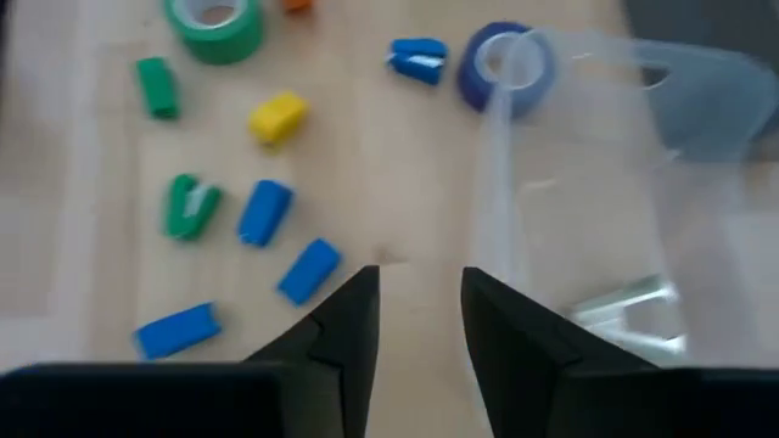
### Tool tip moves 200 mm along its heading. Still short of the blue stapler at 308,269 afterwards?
No

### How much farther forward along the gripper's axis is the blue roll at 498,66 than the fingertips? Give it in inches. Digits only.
7.4

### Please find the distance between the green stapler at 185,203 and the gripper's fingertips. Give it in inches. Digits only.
7.1

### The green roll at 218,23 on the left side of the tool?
Yes

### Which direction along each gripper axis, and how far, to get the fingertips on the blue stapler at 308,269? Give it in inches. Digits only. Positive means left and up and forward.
[2.2, -1.9, 3.9]

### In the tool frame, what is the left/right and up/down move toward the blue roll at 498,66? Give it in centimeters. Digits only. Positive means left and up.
[-6.3, 5.9]

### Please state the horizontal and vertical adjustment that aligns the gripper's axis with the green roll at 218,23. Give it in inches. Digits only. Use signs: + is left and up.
[4.8, 3.4]

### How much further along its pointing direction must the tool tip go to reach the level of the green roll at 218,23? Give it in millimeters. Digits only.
186

